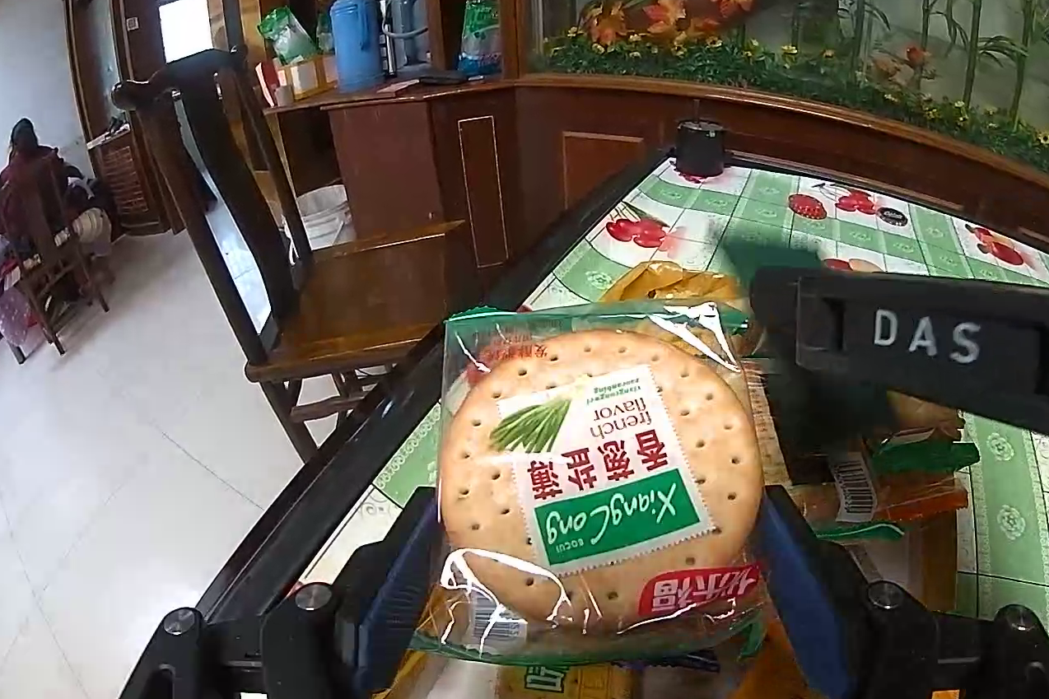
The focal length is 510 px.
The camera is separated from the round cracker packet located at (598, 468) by 0.11 meters.
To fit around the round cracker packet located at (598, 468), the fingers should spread 0.07 meters.
